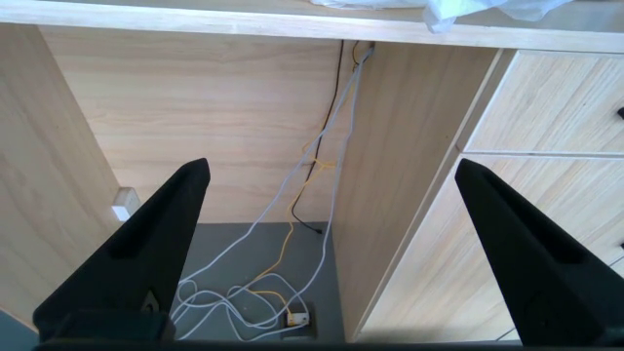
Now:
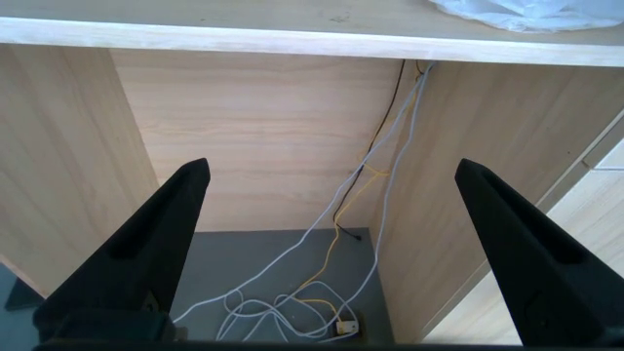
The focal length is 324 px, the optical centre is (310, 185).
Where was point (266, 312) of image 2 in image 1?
[218, 303]
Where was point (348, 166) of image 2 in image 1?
[300, 158]
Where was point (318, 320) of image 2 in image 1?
[269, 311]
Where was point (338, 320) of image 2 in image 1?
[288, 311]
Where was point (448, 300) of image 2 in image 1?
[375, 291]
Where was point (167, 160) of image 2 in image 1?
[119, 150]
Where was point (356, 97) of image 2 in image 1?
[298, 89]
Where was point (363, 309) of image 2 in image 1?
[315, 301]
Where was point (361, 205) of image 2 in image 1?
[320, 198]
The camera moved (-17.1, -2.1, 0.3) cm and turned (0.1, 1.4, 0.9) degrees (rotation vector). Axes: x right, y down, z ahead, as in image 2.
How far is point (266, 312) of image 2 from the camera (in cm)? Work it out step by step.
Same point in image 1: (218, 303)
Lens distortion: small
Corrected for the turn = (218, 303) rotated by (-0.1, -1.4, -0.9) degrees = (211, 306)
Parallax in x = 211 - 266 = -55 px
Pixels from centre = 211 - 310 = -99 px
Depth = (focal length * move right - pixels from centre * move ahead) / parallax = (324 * (-17.1) - (-99) * 0.3) / (-55) = (-5540.4 - (-29.7)) / (-55) = -5510.7 / (-55) = 100.2 cm
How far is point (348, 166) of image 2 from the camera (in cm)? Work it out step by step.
Same point in image 1: (300, 158)
Lens distortion: small
Corrected for the turn = (300, 158) rotated by (-0.1, -1.4, -0.9) degrees = (292, 159)
Parallax in x = 292 - 348 = -56 px
Pixels from centre = 292 - 310 = -18 px
Depth = (focal length * move right - pixels from centre * move ahead) / parallax = (324 * (-17.1) - (-18) * 0.3) / (-56) = (-5540.4 - (-5.4)) / (-56) = -5535 / (-56) = 98.8 cm
